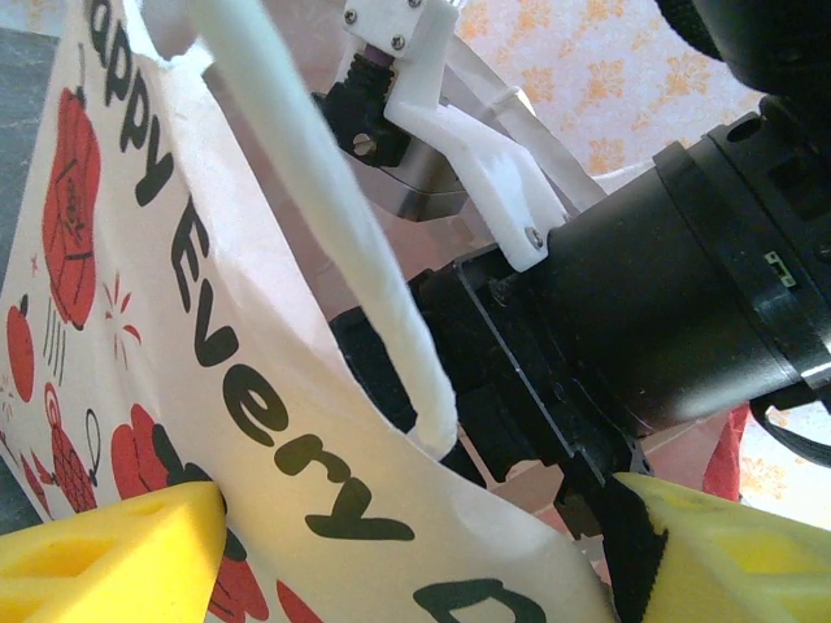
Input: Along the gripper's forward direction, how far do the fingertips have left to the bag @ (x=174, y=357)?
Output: ~1.7 cm
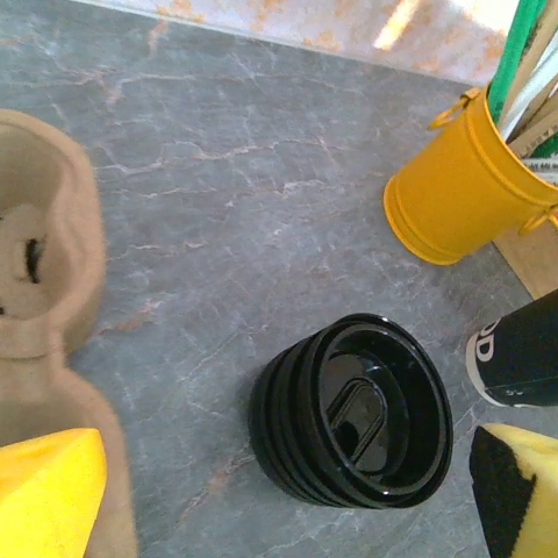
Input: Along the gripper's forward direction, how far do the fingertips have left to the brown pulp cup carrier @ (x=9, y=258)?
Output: ~12.0 cm
